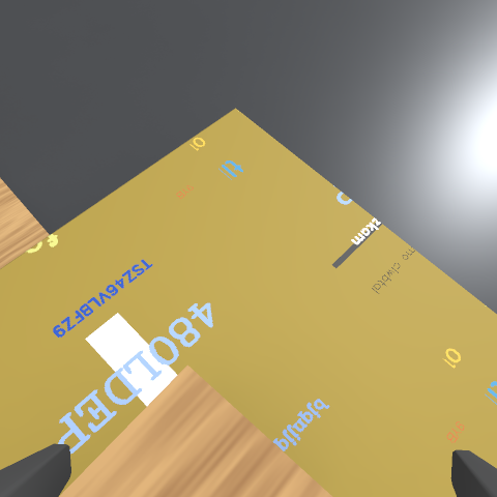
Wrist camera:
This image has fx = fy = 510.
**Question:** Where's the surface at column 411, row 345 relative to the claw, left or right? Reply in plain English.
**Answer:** I'd say right.

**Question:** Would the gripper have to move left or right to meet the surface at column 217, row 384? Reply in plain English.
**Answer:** Looks like left.

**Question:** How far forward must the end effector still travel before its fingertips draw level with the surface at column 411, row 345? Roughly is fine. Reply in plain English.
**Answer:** The surface at column 411, row 345 is 4 cm ahead.

